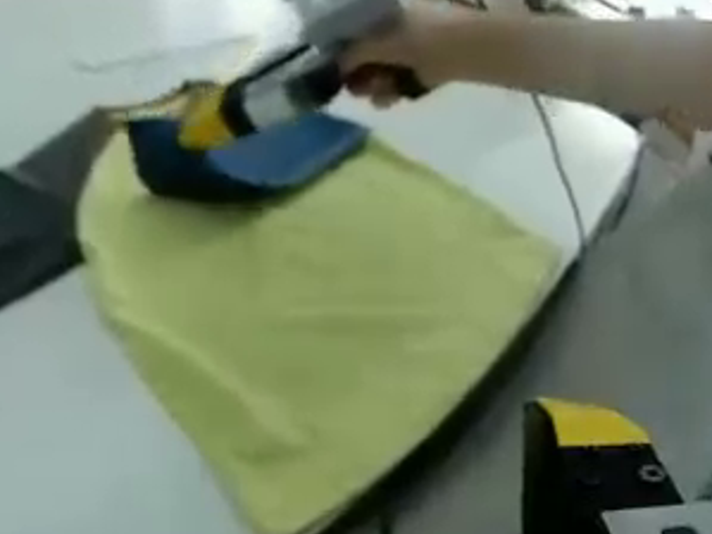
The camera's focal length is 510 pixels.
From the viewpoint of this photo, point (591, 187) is 0.601 m away.
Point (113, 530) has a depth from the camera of 0.208 m.
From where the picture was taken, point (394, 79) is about 0.330 m away.
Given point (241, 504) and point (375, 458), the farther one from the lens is point (375, 458).
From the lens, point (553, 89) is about 0.314 m away.
